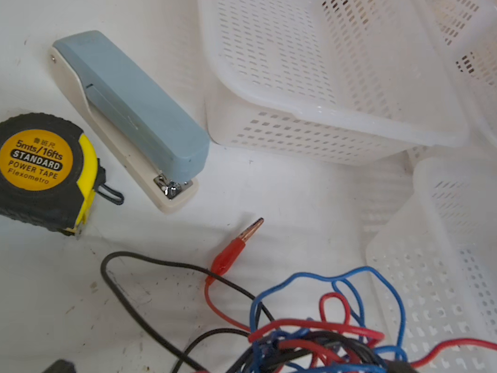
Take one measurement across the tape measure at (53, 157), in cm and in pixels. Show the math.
Real size ≈ 7.0 cm
Edges: (32, 224), (66, 120)
Apparent size = √((66 − 32)² + (224 − 120)²) = 109 px
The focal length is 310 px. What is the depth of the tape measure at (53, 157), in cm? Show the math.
Depth = focal length × real size ÷ apparent size = 310 × 7.0 ÷ 109 = 19.9 cm
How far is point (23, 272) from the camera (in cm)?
20.2
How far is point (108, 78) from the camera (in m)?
0.222
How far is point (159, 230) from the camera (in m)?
0.248
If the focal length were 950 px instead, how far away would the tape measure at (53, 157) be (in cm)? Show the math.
Depth = focal length × real size ÷ apparent size = 950 × 7.0 ÷ 109 = 61.0 cm
